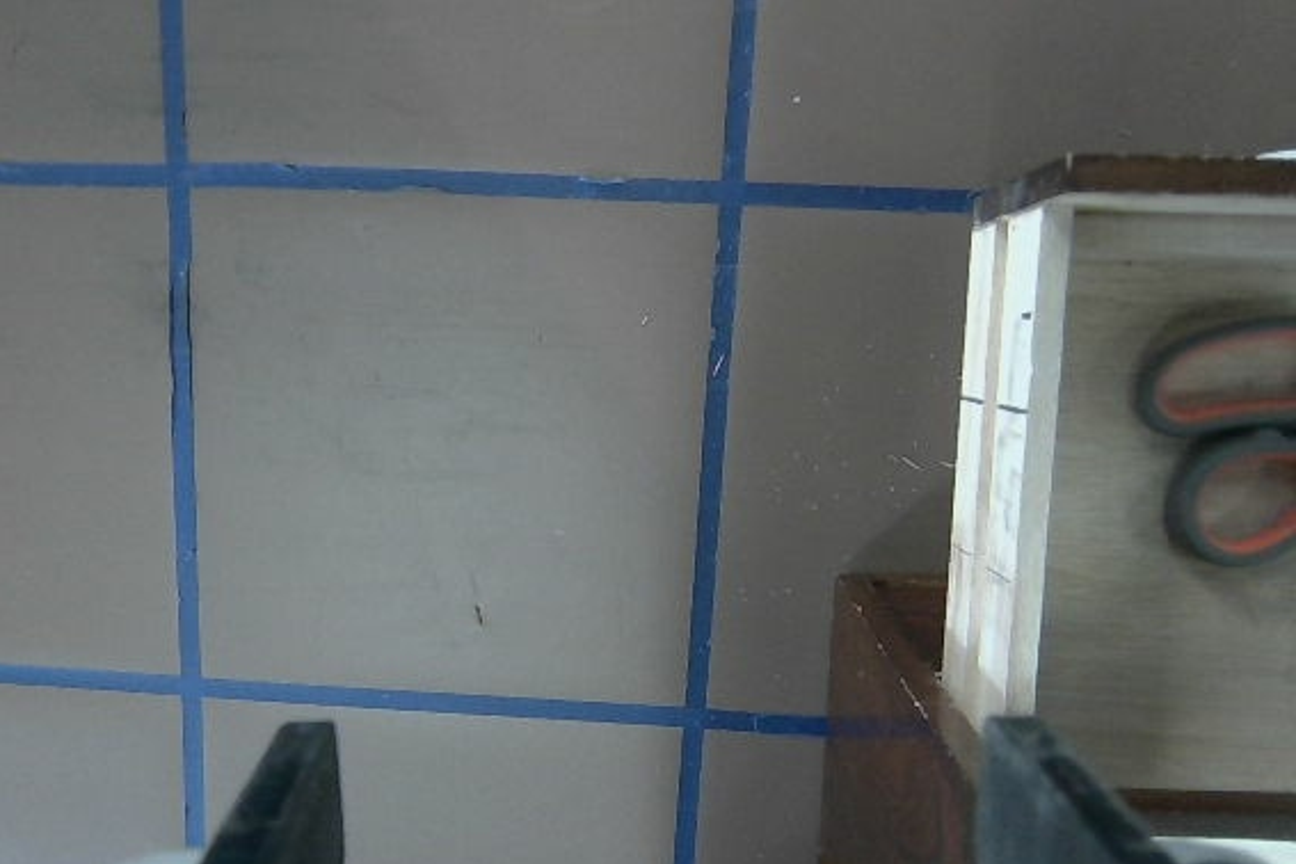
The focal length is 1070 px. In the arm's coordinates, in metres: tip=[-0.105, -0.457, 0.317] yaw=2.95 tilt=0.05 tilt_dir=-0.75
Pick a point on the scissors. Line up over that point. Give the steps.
Scissors: pixel (1217, 387)
Going straight down, the gripper lands at: (655, 428)
Error right in the image ≈ 0.176 m
Error up in the image ≈ 0.029 m
Image right, in the arm's axes = (cos(yaw), sin(yaw)) = (cos(2.95), sin(2.95)) = (-0.982, 0.190)
Image up, in the arm's axes = (-sin(yaw), cos(yaw)) = (-0.190, -0.982)
Move = error right * image right + error up * image up = 0.176 * (-0.982, 0.190) + 0.029 * (-0.190, -0.982) = (-0.178, 0.005) m
New position = tip + move = (-0.105, -0.457) + (-0.178, 0.005) = (-0.283, -0.452) m
Length of the move = sqrt((-0.178)^2 + 0.005^2) = 0.178 m
Lined up before the move (within 0.02 m)? 0.178 >= 0.02, so no
